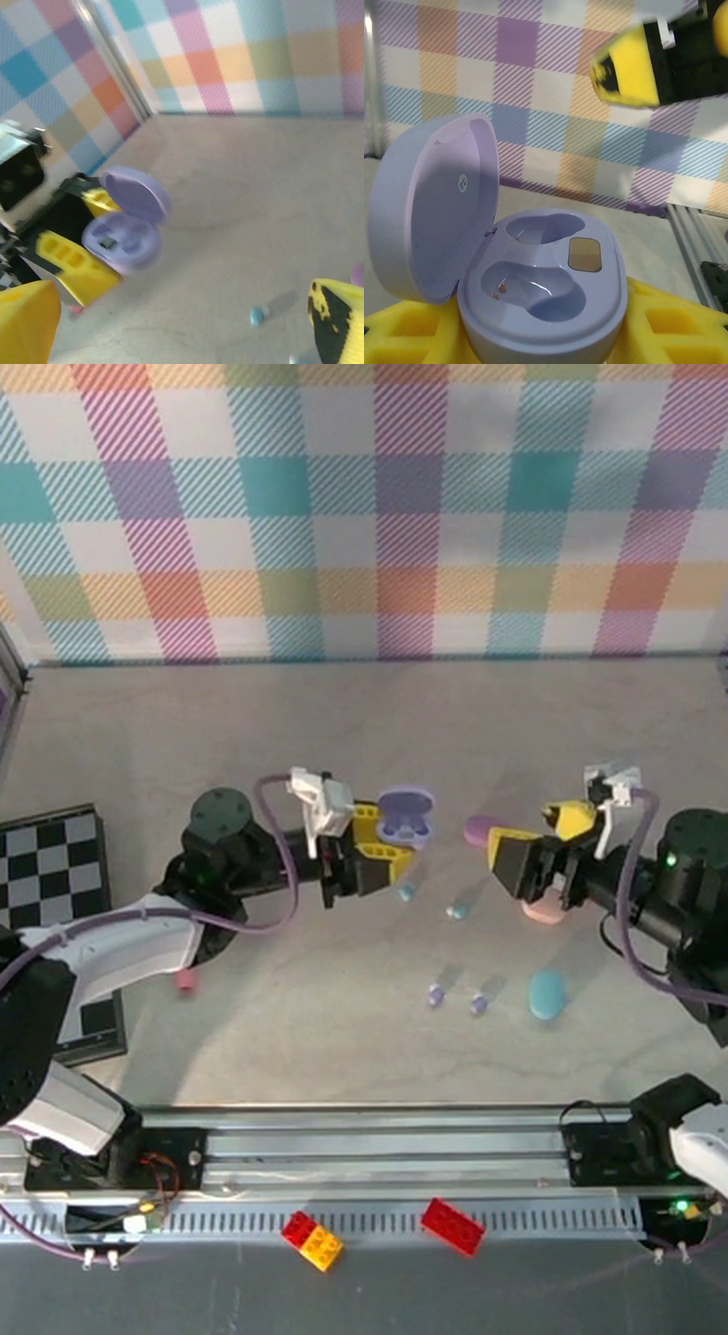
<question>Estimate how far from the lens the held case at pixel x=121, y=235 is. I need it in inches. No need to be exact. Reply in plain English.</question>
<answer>In this image, the depth of the held case at pixel x=121, y=235 is roughly 8 inches.</answer>
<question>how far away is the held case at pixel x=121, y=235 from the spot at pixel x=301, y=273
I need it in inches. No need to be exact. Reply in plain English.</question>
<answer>The estimated distance from the held case at pixel x=121, y=235 to the spot at pixel x=301, y=273 is 12 inches.</answer>
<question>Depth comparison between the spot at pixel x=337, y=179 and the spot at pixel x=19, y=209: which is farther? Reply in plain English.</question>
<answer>Depth comparison of the spot at pixel x=337, y=179 and the spot at pixel x=19, y=209: the farther is the spot at pixel x=337, y=179.</answer>
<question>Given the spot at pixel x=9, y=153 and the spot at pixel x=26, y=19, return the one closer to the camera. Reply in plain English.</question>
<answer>Between the spot at pixel x=9, y=153 and the spot at pixel x=26, y=19, the lens is nearest to the spot at pixel x=9, y=153.</answer>
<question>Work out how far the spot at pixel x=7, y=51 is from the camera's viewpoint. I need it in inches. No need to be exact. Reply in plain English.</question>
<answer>The estimated depth of the spot at pixel x=7, y=51 from the camera is 27 inches.</answer>
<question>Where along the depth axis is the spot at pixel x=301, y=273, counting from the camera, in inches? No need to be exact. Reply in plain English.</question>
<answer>The spot at pixel x=301, y=273 appears at a camera distance of 16 inches.</answer>
